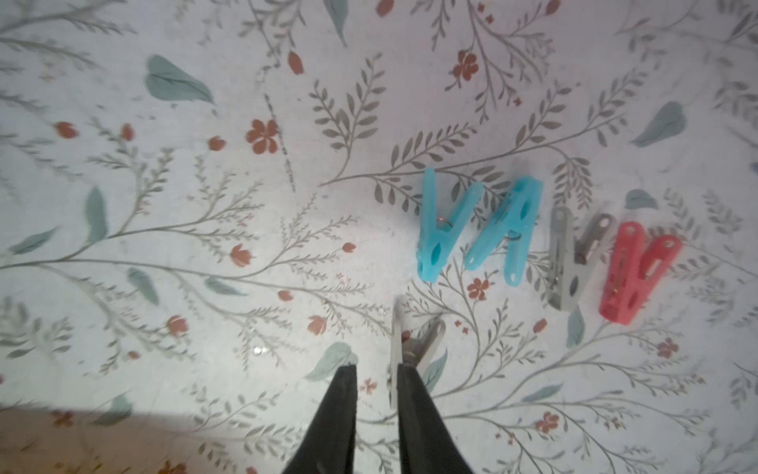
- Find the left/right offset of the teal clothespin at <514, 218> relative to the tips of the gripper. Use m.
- Right 0.073 meters.
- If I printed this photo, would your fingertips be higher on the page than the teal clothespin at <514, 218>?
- No.
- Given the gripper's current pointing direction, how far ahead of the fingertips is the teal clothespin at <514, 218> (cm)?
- 6.8 centimeters.
